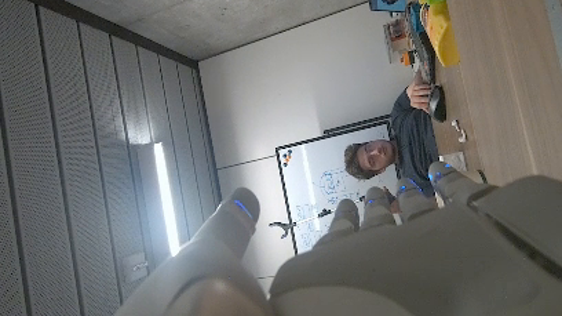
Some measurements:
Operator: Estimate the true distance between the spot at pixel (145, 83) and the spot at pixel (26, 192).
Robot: About 0.93 metres
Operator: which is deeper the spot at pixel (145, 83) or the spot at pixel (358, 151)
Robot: The spot at pixel (145, 83)
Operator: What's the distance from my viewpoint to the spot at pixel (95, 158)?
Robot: About 1.62 metres
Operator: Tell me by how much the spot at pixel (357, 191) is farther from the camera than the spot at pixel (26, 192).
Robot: About 0.64 metres
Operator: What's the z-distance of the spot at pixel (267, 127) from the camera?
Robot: About 2.46 metres
